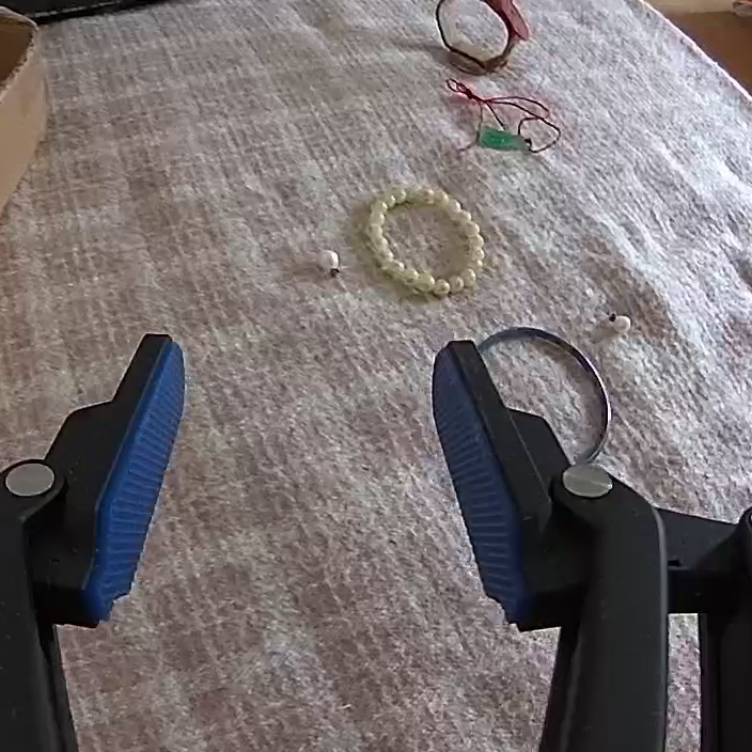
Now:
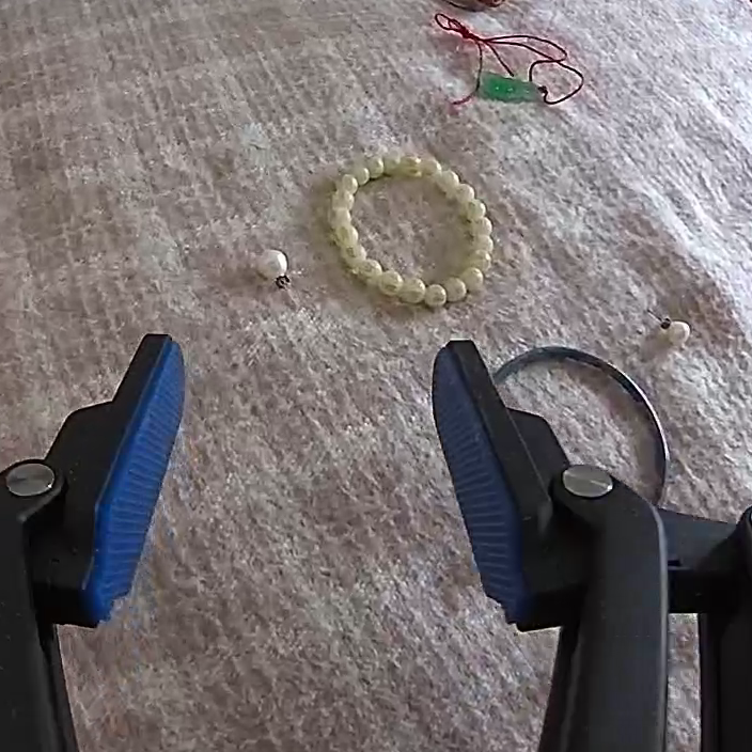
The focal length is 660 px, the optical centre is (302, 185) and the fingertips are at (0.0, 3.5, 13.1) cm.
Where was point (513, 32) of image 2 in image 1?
[508, 94]
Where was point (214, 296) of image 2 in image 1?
[287, 280]
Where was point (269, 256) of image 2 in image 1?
[325, 254]
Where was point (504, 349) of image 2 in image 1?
[490, 327]
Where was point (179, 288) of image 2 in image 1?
[262, 275]
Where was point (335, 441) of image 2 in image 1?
[372, 380]
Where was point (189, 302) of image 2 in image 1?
[270, 284]
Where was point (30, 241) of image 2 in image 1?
[148, 238]
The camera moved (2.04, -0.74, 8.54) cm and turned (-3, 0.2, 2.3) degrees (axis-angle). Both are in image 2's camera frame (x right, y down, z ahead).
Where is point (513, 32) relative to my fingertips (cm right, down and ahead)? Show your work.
Match in image 1: (508, 94)
Lens distortion: too large to triangulate
Estimated depth: about 32.0 cm
Right of the camera: about 10.8 cm
Down from the camera: about -7.9 cm
From the fingertips = (right, down, depth) - fingertips = (10.8, -7.9, 32.0) - (0.0, 3.5, 13.1) = (10.8, -11.4, 18.9) cm
Between the fingers? no
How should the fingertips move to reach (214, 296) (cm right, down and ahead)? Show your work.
Match in image 1: (287, 280)
Lens distortion: small
Corrected for the turn = (287, 280) rotated by (3, -0.2, -2.3) degrees = (288, 246)
Shift in x = 288 - 214 = 74 px
Pixels from centre = 288 - 302 = -14 px
Depth = (focal length * move right - pixels from centre * move ahead) / shift = (660 * 2.04 - (-14) * 8.54) / 74 = (1346.4 - (-119.56)) / 74 = 1465.96 / 74 = 19.8 cm
Right of the camera = (x - centre x) * depth / focal length = (214 - 302) * 19.8 / 660 = -2.6 cm
Down from the camera = (y - centre y) * depth / focal length = (296 - 185) * 19.8 / 660 = 3.3 cm
From the fingertips = (right, down, depth) - fingertips = (-2.6, 3.3, 19.8) - (0.0, 3.5, 13.1) = (-2.6, -0.2, 6.7) cm
Between the fingers? no
